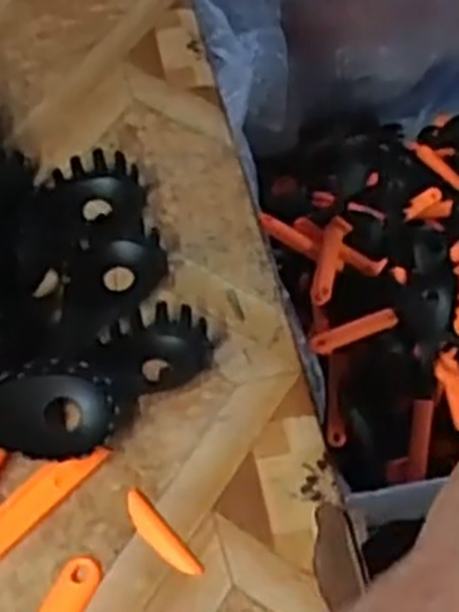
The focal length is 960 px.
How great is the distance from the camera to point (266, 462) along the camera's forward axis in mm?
378

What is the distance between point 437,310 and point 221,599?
44.1 cm

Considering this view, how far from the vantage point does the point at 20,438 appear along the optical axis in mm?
360

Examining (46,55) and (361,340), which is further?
(361,340)

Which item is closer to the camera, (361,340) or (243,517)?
(243,517)

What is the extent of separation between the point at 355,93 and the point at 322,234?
2.001 ft

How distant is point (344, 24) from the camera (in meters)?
1.281

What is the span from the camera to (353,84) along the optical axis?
1.283m

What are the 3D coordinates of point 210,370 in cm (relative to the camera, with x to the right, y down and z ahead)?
(-0.8, 2.7, 40.1)

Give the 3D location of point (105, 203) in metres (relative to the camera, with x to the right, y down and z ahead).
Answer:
(-0.059, -0.048, 0.452)

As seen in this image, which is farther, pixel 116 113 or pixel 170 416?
pixel 116 113

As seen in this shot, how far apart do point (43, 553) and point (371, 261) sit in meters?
0.466

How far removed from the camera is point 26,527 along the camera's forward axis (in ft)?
1.185

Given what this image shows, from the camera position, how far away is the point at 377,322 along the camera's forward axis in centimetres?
74.4

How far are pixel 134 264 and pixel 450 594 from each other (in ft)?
0.752

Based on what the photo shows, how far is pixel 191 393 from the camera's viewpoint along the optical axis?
396 mm

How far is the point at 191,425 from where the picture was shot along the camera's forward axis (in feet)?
1.271

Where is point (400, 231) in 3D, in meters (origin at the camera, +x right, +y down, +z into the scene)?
(0.145, -0.063, 0.831)

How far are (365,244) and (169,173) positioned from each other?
0.359 m

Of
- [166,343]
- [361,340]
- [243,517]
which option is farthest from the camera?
[361,340]

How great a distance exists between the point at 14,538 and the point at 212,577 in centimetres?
7.7

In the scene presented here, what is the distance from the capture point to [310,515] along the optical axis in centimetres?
36.4

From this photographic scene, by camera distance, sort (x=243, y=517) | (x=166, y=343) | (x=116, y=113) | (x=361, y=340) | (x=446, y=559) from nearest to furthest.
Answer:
(x=446, y=559) → (x=243, y=517) → (x=166, y=343) → (x=116, y=113) → (x=361, y=340)
